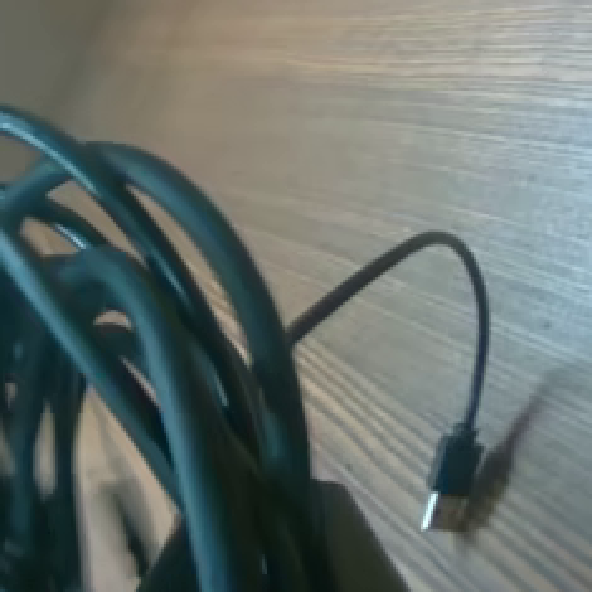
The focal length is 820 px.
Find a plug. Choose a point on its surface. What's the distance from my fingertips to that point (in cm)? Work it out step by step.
Where the fingertips would meet: pixel (277, 519), depth ≈ 9.5 cm
Plug: pixel (457, 457), depth ≈ 25.8 cm
Forward = object depth - fingertip depth = 25.8 - 9.5 = 16.3 cm
Right of the fingertips ≈ 5.6 cm
Down from the fingertips ≈ 4.0 cm
Total distance = sqrt(forward^2 + right^2 + down^2) = sqrt(16.3^2 + 5.6^2 + 4.0^2) = 17.7 cm
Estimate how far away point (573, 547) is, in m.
0.225
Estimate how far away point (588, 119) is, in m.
0.279
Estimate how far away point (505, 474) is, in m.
0.251
